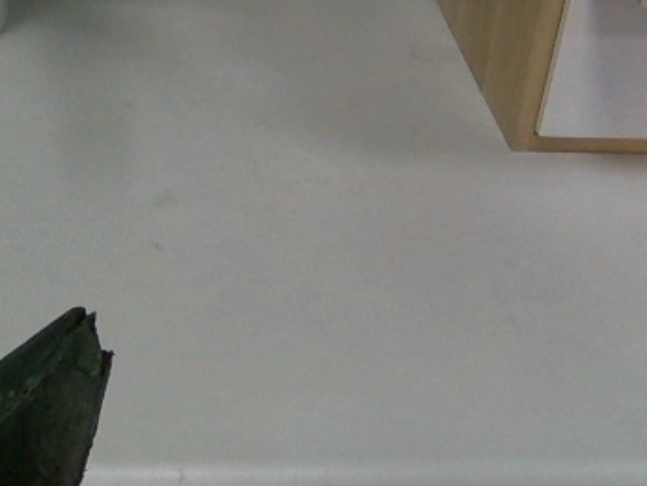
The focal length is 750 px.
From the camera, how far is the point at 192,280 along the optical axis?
1.069 ft

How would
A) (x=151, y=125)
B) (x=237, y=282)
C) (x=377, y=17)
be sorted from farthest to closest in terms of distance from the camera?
(x=377, y=17) > (x=151, y=125) > (x=237, y=282)

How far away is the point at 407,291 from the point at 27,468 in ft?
0.83

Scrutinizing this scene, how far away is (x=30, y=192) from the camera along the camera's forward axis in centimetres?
37.4

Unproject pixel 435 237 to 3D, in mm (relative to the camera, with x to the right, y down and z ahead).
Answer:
(54, -3, 358)

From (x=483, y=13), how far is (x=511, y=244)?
19.6cm

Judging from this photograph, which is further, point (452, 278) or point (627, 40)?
point (627, 40)

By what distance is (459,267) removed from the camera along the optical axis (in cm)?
34.1

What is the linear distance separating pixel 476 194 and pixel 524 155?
5.6 cm

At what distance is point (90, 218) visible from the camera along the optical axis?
0.36m

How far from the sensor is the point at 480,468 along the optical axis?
25.5cm

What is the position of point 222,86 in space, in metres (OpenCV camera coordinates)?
(-0.066, -0.103, 0.485)

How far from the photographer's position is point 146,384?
27.8 cm

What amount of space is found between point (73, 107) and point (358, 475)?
0.30 m

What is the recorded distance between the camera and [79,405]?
93 millimetres

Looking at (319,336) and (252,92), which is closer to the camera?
(319,336)

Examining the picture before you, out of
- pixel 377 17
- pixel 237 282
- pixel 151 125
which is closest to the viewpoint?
pixel 237 282

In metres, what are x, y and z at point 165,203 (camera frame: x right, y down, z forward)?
(-0.079, -0.020, 0.371)

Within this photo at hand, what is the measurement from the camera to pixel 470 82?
50.1 cm

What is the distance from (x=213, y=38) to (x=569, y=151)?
0.903 ft

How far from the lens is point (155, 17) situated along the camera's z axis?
0.58 m

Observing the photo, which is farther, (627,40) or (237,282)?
(627,40)

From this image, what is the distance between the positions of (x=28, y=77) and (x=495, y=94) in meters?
0.30
